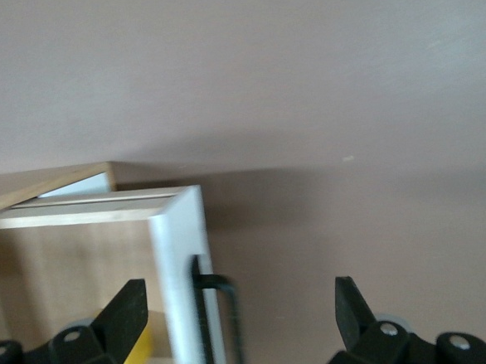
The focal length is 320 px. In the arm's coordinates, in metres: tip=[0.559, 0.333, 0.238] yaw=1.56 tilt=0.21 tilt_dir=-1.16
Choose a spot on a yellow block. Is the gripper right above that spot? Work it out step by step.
Yellow block: at (143, 350)
Going straight down, the gripper lands at: (288, 176)
Offset right in the image ≈ -0.132 m
Offset up in the image ≈ -0.153 m
Image right, in the arm's axes = (cos(yaw), sin(yaw)) = (cos(1.56), sin(1.56)) = (0.011, 1.000)
Image up, in the arm's axes = (-sin(yaw), cos(yaw)) = (-1.000, 0.011)
Move = offset right × image right + offset up × image up = -0.132 × (0.011, 1.000) + (-0.153) × (-1.000, 0.011) = (0.152, -0.134) m
Target = tip + move = (0.559, 0.333) + (0.152, -0.134) = (0.711, 0.199) m
Distance to move = √(0.152² + (-0.134)²) = 0.203 m
Lined up (within 0.02 m)? 0.203 ≥ 0.02, so no
